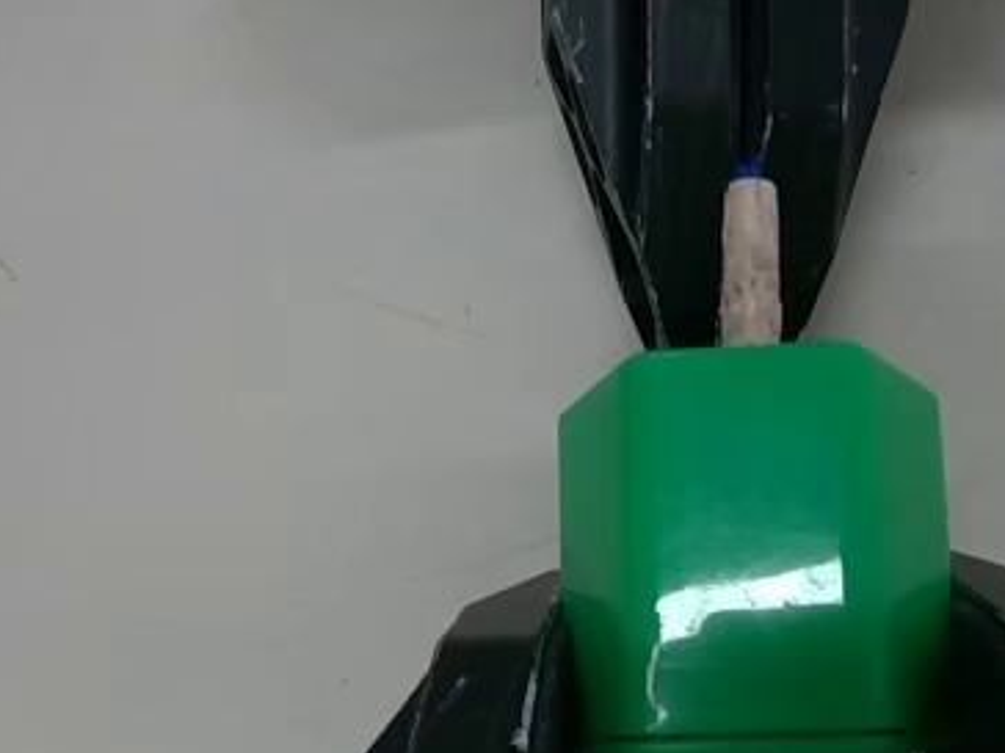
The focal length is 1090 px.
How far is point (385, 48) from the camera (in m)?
0.121
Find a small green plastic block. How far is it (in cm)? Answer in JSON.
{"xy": [755, 503], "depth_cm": 8.0}
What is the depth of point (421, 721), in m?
0.070
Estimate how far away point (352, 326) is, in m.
0.111
